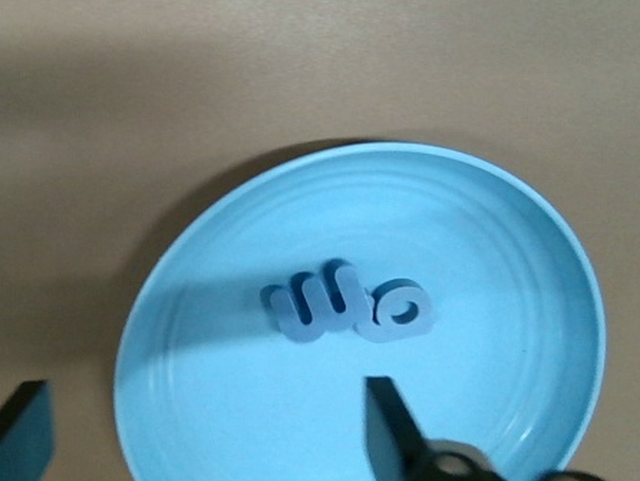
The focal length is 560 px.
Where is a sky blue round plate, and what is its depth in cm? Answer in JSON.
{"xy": [240, 417], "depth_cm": 23.5}
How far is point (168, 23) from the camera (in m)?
0.202
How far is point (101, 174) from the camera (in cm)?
21.2
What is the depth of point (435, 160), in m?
0.203
